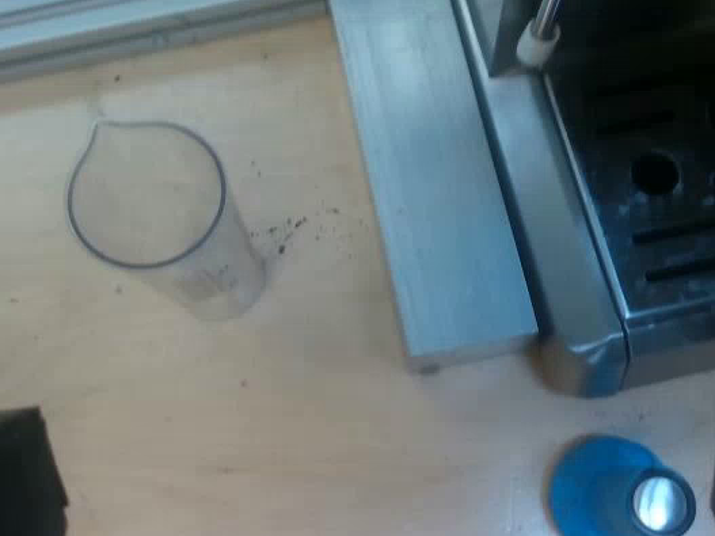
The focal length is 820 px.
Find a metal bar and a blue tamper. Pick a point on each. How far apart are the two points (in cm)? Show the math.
Metal bar: pixel (436, 181), depth ≈ 32.6 cm
Blue tamper: pixel (619, 500), depth ≈ 28.5 cm
Difference in the image plane ≈ 12.9 cm
Depth difference = 32.6 - 28.5 = 4.1 cm
Total distance = sqrt(difference in the image plane^2 + depth difference^2) = sqrt(12.9^2 + 4.1^2) = 13.5 cm
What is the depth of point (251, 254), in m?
0.335
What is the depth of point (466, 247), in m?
0.318
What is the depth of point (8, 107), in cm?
40.0
